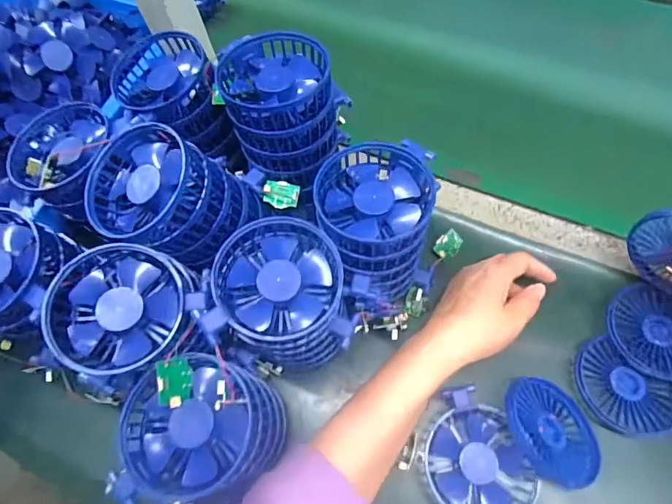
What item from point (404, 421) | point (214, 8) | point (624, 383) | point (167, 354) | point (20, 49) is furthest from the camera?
point (214, 8)

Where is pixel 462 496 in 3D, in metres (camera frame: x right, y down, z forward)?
(0.106, 0.206, 0.365)

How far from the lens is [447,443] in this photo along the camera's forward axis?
1.260 feet

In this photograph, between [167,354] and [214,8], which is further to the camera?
[214,8]

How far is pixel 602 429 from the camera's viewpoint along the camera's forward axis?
1.218 ft

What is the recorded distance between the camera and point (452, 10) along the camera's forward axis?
0.687 metres

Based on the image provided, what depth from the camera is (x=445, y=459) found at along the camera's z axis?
37.9cm

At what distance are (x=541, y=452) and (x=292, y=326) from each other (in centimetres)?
22.4

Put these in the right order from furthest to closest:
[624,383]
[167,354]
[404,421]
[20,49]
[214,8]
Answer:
[214,8] → [20,49] → [624,383] → [404,421] → [167,354]

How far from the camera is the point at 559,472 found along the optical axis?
0.340 metres

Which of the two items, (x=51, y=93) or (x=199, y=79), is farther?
(x=51, y=93)

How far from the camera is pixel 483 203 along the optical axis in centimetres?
47.0

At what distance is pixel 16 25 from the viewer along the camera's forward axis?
52.4 centimetres

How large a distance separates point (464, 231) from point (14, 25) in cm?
58.2

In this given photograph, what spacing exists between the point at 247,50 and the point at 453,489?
1.343ft

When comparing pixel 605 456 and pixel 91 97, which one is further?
pixel 91 97

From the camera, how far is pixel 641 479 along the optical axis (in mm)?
355

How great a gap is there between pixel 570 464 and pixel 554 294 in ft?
0.493

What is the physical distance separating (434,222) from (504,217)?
76mm

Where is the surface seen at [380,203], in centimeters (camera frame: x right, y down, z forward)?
(3.4, -3.7, 33.1)

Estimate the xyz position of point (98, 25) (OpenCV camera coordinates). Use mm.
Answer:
(-273, -262, 500)

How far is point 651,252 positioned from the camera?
0.378 m

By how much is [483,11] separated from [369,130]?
253 mm
